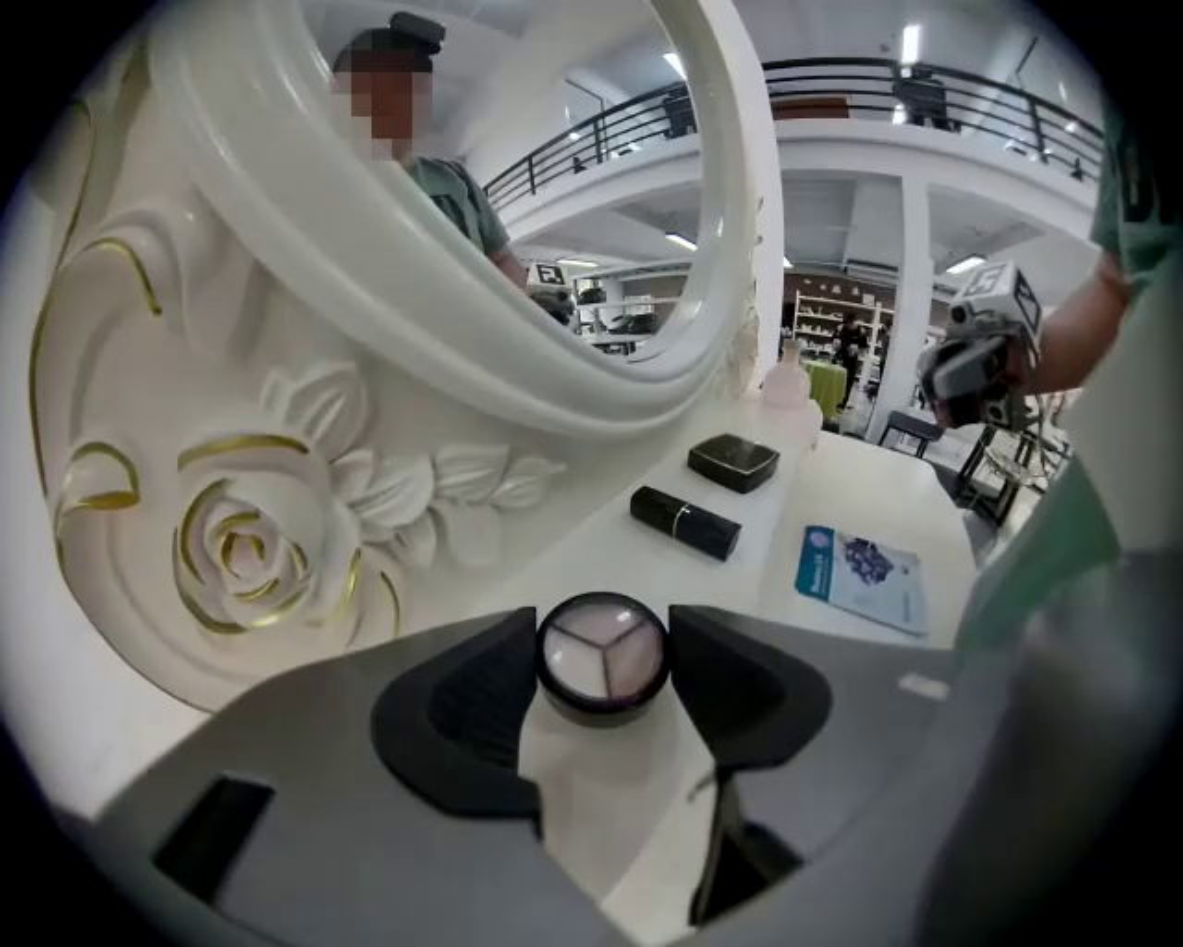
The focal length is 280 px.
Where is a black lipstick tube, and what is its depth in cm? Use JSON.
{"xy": [675, 518], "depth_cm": 17.5}
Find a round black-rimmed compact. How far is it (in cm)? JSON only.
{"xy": [601, 650], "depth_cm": 8.5}
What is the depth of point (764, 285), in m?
0.422
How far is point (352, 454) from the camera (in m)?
0.078
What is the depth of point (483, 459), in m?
0.121
